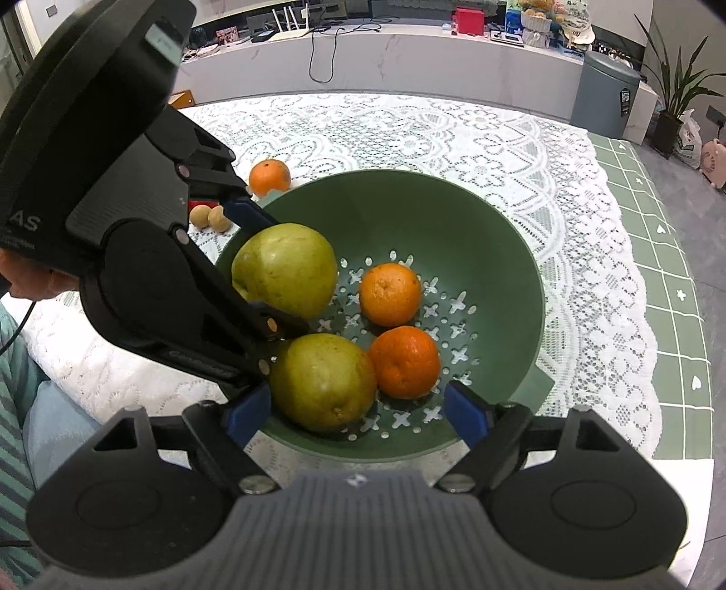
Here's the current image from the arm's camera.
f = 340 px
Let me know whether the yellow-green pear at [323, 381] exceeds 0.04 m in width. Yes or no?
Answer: yes
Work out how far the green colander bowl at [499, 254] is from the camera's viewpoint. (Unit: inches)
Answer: 8.2 in
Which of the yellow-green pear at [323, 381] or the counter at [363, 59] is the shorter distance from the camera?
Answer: the yellow-green pear
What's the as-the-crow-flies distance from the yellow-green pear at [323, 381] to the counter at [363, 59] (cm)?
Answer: 158.6 cm
